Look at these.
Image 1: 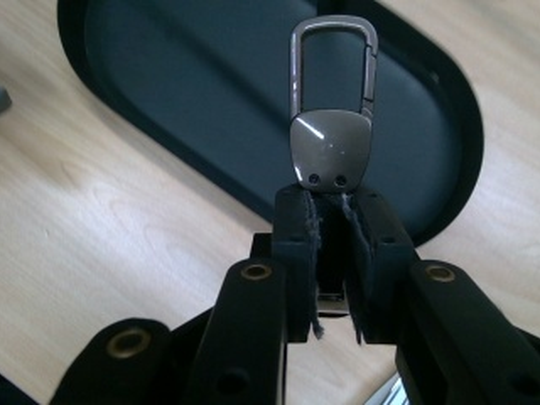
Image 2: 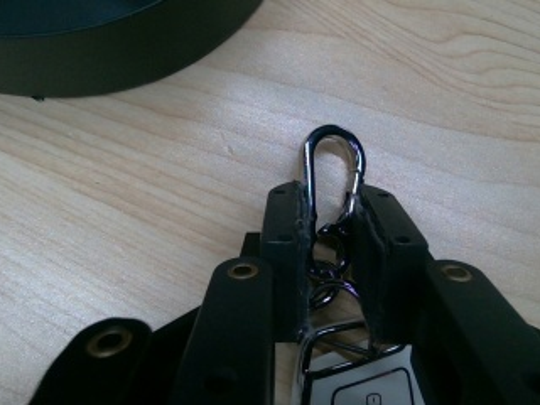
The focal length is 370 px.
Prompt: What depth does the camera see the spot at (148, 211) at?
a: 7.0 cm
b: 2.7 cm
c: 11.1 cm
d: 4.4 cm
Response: c

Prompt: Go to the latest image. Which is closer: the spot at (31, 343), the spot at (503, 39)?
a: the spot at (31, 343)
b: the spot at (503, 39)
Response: a

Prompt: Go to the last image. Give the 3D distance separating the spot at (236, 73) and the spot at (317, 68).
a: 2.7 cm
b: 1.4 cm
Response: a

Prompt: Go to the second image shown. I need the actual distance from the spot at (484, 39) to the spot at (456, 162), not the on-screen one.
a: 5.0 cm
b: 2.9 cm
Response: a

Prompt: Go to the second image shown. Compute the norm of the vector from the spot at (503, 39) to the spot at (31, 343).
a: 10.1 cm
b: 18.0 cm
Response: b

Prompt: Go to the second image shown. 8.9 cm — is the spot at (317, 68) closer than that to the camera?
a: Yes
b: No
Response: b

